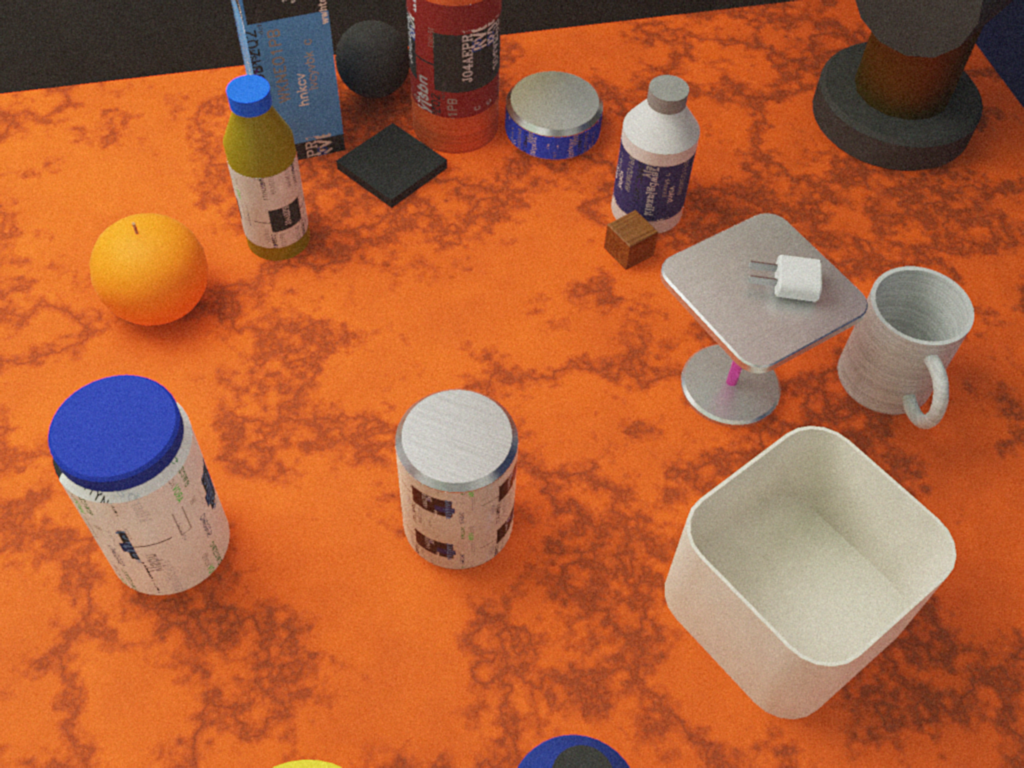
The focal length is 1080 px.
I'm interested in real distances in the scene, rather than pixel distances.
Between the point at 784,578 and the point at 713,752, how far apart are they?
12.8cm

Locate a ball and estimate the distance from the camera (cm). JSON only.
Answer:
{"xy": [372, 59], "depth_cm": 93.6}

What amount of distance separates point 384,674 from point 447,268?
1.110ft

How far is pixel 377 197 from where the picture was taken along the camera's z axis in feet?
3.00

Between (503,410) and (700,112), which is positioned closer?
(503,410)

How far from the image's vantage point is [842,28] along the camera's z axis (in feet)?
3.51

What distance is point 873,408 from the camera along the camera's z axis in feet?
2.63

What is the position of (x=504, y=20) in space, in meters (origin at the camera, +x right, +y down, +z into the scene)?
(-0.008, -0.394, 1.175)

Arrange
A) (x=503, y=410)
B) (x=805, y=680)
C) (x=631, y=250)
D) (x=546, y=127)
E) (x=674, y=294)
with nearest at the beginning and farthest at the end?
1. (x=805, y=680)
2. (x=503, y=410)
3. (x=674, y=294)
4. (x=631, y=250)
5. (x=546, y=127)

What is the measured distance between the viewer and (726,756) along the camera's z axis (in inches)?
25.70

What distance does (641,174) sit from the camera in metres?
0.85

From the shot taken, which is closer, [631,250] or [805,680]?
[805,680]

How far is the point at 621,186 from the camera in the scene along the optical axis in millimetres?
878

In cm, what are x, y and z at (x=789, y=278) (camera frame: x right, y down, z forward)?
(17.9, -6.8, 70.0)

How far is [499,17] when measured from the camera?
868 mm

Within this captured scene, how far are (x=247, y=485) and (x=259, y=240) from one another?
0.21 m

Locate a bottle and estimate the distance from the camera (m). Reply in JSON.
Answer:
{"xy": [657, 155], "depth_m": 0.831}

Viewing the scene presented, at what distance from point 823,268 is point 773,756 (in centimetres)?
31.5

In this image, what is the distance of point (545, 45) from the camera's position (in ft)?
3.41
